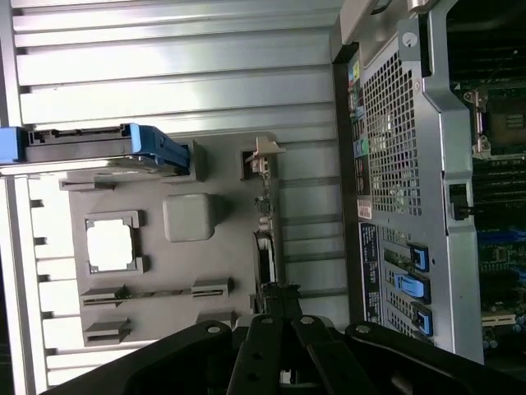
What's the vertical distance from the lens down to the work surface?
34.3 centimetres
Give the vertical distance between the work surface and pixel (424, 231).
14.2 centimetres
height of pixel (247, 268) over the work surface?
0.0 centimetres
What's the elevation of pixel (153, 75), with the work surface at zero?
0.0 centimetres
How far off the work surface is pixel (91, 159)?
15.7 centimetres
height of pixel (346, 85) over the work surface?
1.7 centimetres
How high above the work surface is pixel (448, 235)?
16.6 centimetres
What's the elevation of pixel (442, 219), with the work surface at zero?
16.4 centimetres
